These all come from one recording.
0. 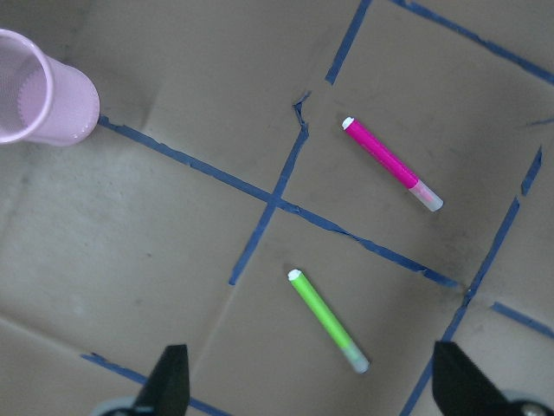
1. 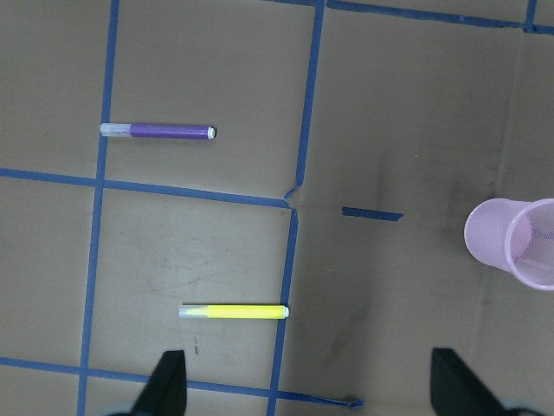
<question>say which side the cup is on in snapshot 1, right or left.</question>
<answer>right</answer>
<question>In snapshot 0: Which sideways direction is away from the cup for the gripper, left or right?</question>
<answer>right</answer>
